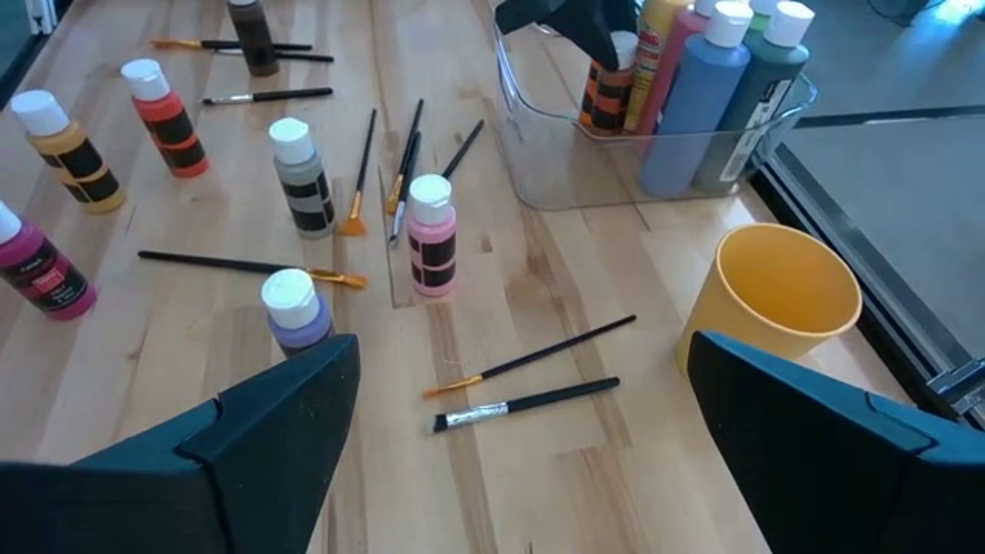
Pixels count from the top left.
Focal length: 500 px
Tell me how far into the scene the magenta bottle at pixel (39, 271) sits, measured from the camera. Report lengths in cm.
32.2 centimetres
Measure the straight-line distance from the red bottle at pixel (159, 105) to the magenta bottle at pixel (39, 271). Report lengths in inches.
6.2 inches
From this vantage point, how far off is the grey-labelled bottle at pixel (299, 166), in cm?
36.2 centimetres
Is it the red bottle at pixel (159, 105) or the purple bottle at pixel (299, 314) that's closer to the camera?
The purple bottle
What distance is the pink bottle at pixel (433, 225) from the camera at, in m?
0.330 metres
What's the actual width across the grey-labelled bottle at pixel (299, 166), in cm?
3.1 centimetres
